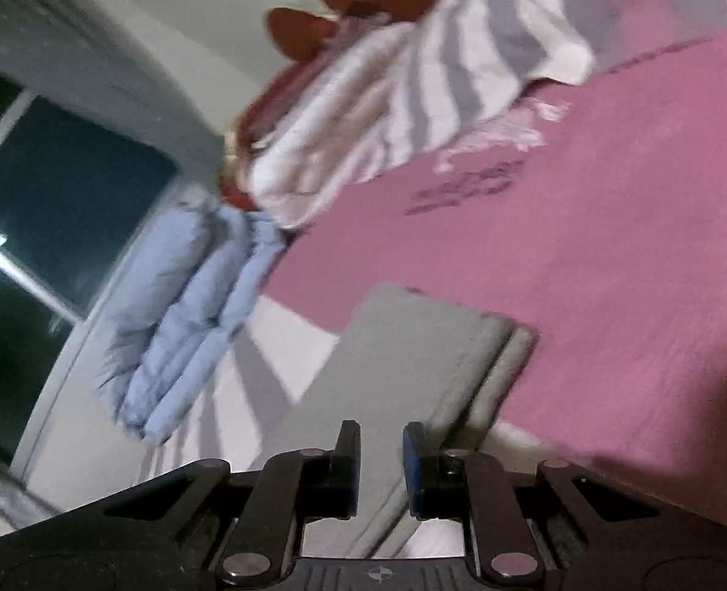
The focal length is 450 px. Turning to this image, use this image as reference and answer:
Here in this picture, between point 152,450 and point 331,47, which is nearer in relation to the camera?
point 331,47

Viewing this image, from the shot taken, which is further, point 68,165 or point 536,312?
point 68,165

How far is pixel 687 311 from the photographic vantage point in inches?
4.86

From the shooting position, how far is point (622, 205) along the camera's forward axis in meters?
0.18

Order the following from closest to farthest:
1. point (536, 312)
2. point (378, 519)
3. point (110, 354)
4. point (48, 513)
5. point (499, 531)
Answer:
point (499, 531), point (378, 519), point (536, 312), point (110, 354), point (48, 513)

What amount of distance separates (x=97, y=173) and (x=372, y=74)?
137.2 cm

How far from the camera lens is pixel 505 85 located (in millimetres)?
397

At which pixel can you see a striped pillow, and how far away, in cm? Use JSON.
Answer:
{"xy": [430, 83], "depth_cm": 51.2}

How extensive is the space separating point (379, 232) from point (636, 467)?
38.5 centimetres

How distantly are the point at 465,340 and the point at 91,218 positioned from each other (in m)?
1.89

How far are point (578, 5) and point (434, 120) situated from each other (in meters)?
0.25

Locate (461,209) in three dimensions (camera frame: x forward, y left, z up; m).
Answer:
(0.331, -0.072, 0.064)

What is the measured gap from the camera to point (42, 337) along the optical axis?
1560mm

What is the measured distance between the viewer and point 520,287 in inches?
8.45

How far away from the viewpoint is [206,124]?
5.513 feet

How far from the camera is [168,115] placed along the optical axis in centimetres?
157.9

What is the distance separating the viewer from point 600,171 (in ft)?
0.70

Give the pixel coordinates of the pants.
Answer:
(411, 354)

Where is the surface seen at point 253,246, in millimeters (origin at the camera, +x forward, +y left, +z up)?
(917, 227, 102)
